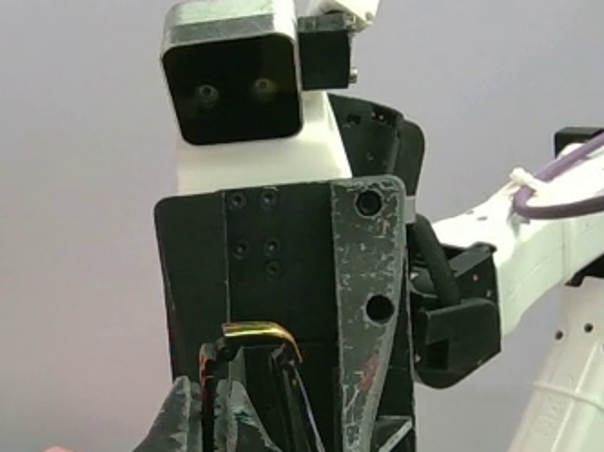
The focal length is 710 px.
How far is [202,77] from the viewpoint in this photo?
22.2 centimetres

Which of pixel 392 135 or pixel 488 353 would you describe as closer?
pixel 392 135

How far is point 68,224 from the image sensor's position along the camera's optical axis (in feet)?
2.710

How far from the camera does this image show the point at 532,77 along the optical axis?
0.780 metres

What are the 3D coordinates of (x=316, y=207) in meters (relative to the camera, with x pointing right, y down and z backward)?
(0.004, -0.005, -0.224)

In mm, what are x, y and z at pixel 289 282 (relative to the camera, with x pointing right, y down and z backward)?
(-4, 18, -222)

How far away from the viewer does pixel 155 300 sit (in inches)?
32.51

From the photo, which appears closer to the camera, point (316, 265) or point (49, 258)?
point (316, 265)

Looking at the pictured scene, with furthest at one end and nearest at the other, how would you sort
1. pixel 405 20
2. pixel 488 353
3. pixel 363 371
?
1. pixel 405 20
2. pixel 488 353
3. pixel 363 371

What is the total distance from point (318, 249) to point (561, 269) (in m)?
0.250

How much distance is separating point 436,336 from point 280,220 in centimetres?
13.2

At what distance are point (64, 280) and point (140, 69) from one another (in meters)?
0.264

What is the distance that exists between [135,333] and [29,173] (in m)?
0.229

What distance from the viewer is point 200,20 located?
8.65 inches

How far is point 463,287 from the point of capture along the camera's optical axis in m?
0.350

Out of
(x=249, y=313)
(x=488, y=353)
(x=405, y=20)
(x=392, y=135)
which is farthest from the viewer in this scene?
(x=405, y=20)

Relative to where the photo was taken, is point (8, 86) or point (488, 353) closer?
point (488, 353)

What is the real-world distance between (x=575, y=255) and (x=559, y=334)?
0.117 meters

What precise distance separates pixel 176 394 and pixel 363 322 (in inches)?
3.13

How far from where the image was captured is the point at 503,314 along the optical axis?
381 millimetres

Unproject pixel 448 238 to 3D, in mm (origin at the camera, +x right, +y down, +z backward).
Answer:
(77, 8, -393)

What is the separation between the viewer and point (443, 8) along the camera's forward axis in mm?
779

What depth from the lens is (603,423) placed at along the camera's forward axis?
0.492 metres
